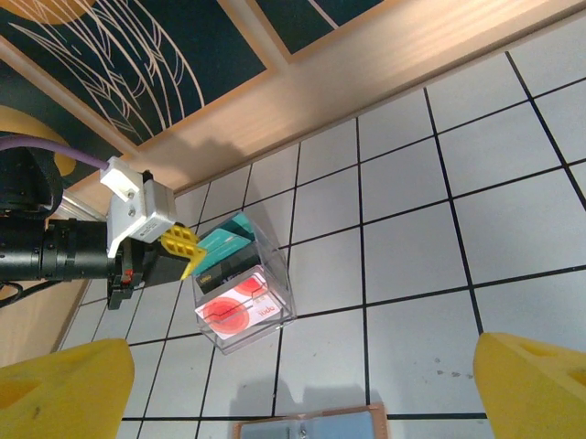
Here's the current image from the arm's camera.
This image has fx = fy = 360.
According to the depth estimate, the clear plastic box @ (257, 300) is 40.2 centimetres from the camera.
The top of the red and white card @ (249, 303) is 5.2 centimetres above the table.
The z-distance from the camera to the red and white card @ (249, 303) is 40.4 centimetres.
